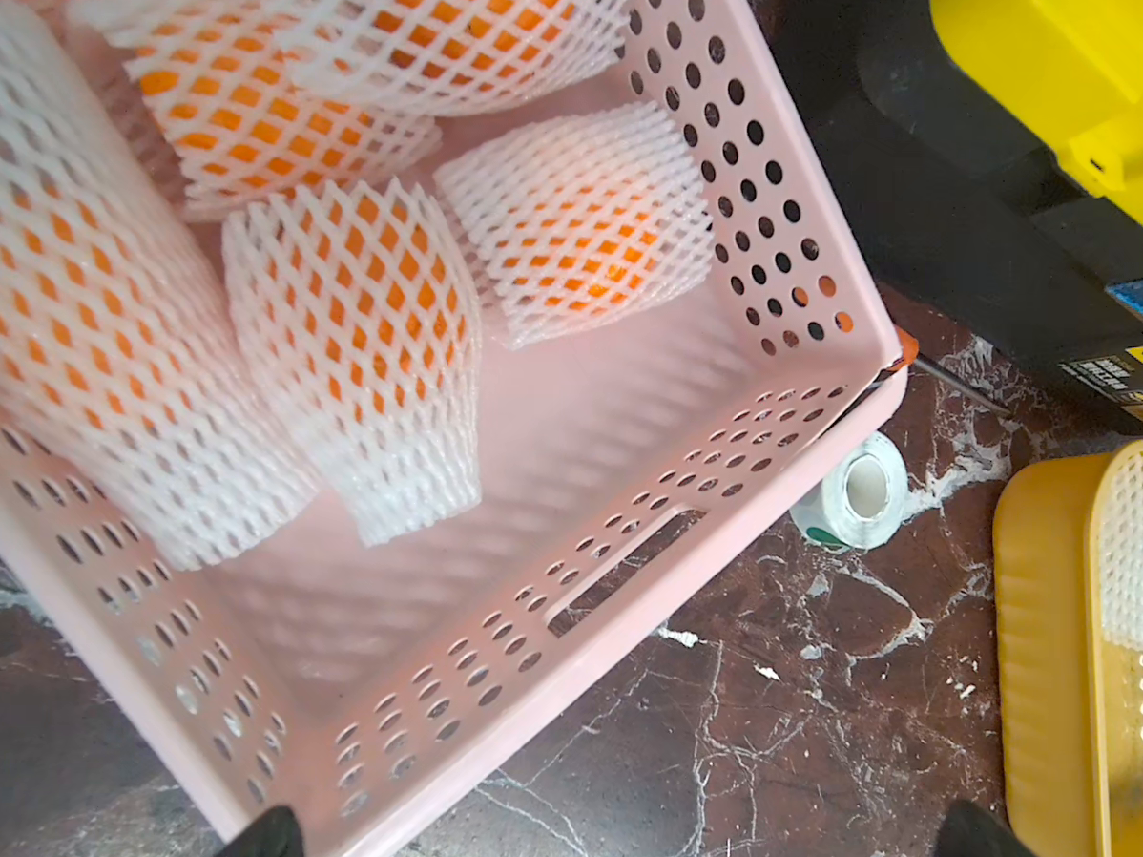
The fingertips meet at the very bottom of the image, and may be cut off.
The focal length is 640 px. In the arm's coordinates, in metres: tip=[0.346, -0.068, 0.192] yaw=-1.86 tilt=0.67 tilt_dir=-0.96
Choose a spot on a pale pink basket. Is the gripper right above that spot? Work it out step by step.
Pale pink basket: pixel (755, 193)
Spot straight below the gripper: (425, 623)
Error right in the picture ≈ 0.117 m
Error up in the picture ≈ 0.158 m
Picture right, in the arm's axes = (cos(yaw), sin(yaw)) = (cos(-1.86), sin(-1.86)) = (-0.285, -0.958)
Picture up, in the arm's axes = (-sin(yaw), cos(yaw)) = (0.958, -0.285)
Move = error right × picture right + error up × picture up = 0.117 × (-0.285, -0.958) + 0.158 × (0.958, -0.285) = (0.118, -0.157) m
Goal = tip + move = (0.346, -0.068) + (0.118, -0.157) = (0.464, -0.225) m
Distance to move = √(0.118² + (-0.157)²) = 0.196 m
Lined up (within 0.02 m)? 0.196 ≥ 0.02, so no
